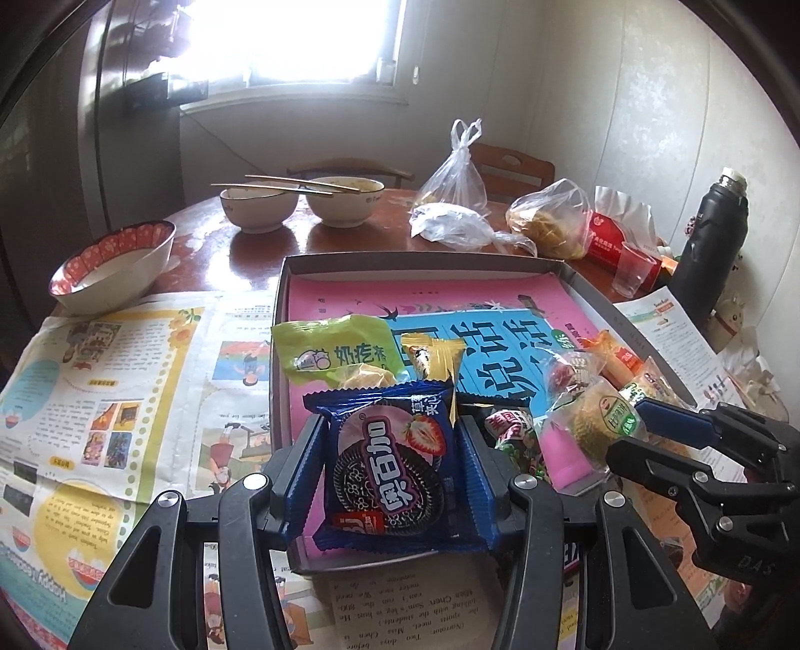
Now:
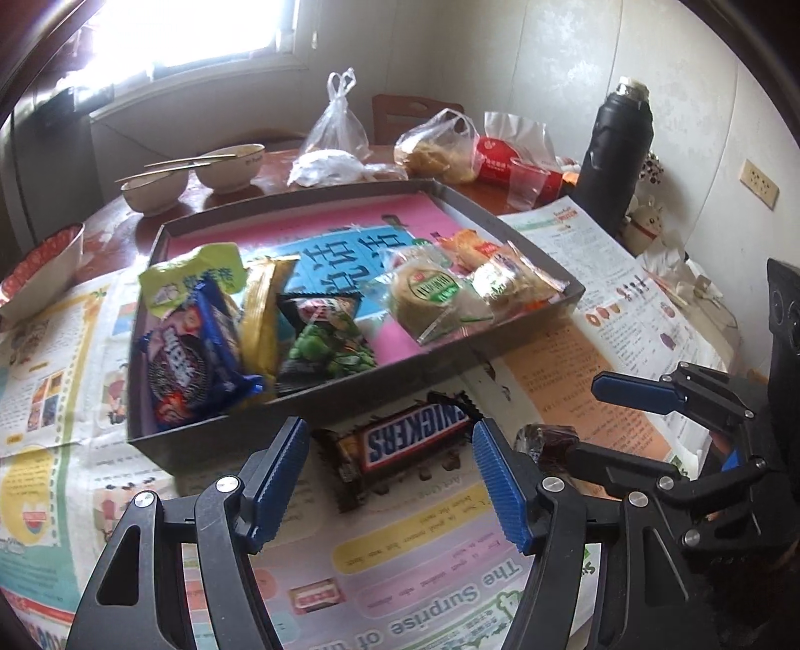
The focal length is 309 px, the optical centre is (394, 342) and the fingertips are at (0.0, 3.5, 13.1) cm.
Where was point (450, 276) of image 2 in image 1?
[625, 403]
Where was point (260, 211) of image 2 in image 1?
[395, 267]
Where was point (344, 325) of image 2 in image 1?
[531, 444]
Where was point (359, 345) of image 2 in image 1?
[538, 463]
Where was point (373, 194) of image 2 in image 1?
[507, 268]
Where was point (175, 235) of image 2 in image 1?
[296, 273]
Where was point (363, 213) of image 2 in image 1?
[498, 289]
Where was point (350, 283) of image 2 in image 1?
[507, 378]
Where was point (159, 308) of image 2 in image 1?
[303, 376]
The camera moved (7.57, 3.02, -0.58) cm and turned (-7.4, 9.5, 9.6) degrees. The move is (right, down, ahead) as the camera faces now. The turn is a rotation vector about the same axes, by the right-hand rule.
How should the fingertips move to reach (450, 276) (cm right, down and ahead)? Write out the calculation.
Same point in image 1: (625, 403)
Lens distortion: too large to triangulate
Estimated depth ≈ 15.7 cm
Right of the camera = (x − centre x) × depth / focal length = (450 − 394) × 15.7 / 309 = 2.8 cm
Down from the camera = (y − centre y) × depth / focal length = (276 − 342) × 15.7 / 309 = -3.4 cm
Offset = (right, down, depth) − fingertips = (2.8, -3.4, 15.7) − (0.0, 3.5, 13.1) = (2.8, -6.9, 2.6) cm
If I closed now, would that point be between the fingertips? no
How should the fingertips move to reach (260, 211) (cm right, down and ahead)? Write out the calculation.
Same point in image 1: (395, 267)
Lens distortion: too large to triangulate
Estimated depth ≈ 26.3 cm
Right of the camera ≈ -13.0 cm
Down from the camera ≈ -12.8 cm
Offset = (right, down, depth) − fingertips = (-13.0, -12.8, 26.3) − (0.0, 3.5, 13.1) = (-13.0, -16.3, 13.2) cm
If I closed now, would that point be between the fingertips? no
